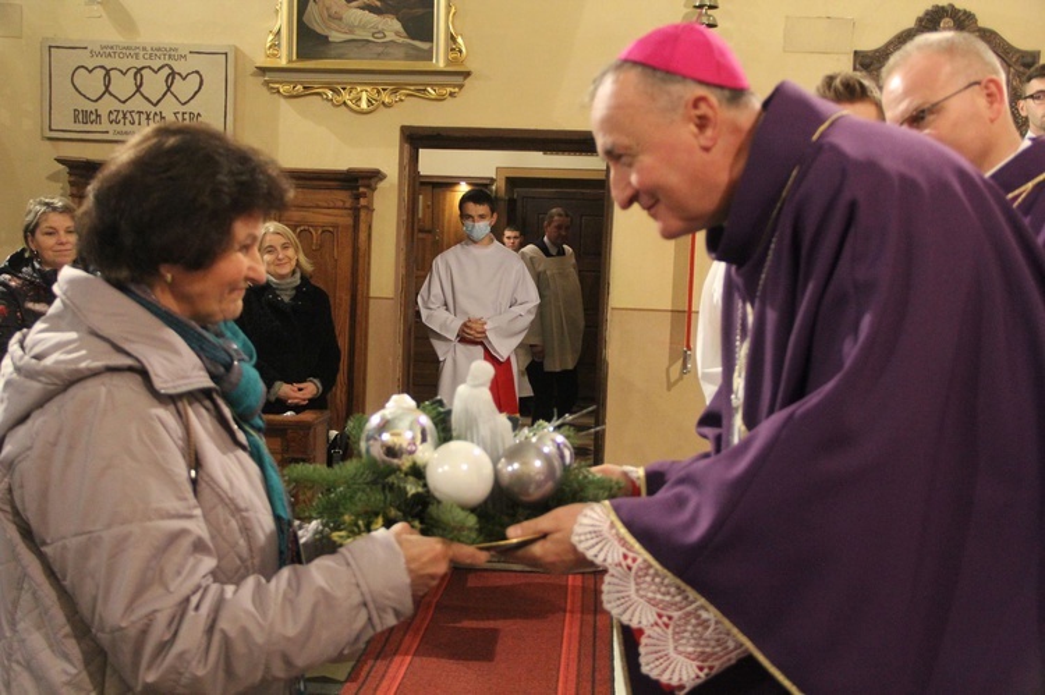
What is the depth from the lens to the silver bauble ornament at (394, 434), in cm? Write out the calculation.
Opposite edges: (360, 436), (437, 436)
Physical size across the view ~ 12.3 cm
Apparent size = 437 - 360 = 77 px
Focal length ~ 980 px
Depth = focal length * physical size / apparent size = 980 * 12.3 / 77 = 156.5 cm
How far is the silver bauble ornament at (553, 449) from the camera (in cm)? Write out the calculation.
Opposite edges: (536, 430), (572, 465)
Physical size across the view ~ 8.3 cm
Apparent size = sqrt((572 - 536)**2 + (465 - 430)**2) = 50 px
Depth = focal length * physical size / apparent size = 980 * 8.3 / 50 = 162.7 cm
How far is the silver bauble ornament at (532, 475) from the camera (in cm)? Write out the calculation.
Opposite edges: (495, 472), (562, 472)
Physical size across the view ~ 10.5 cm
Apparent size = 562 - 495 = 67 px
Depth = focal length * physical size / apparent size = 980 * 10.5 / 67 = 153.6 cm
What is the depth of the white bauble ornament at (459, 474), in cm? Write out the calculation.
Opposite edges: (424, 473), (494, 473)
Physical size across the view ~ 10.7 cm
Apparent size = 494 - 424 = 70 px
Depth = focal length * physical size / apparent size = 980 * 10.7 / 70 = 149.8 cm
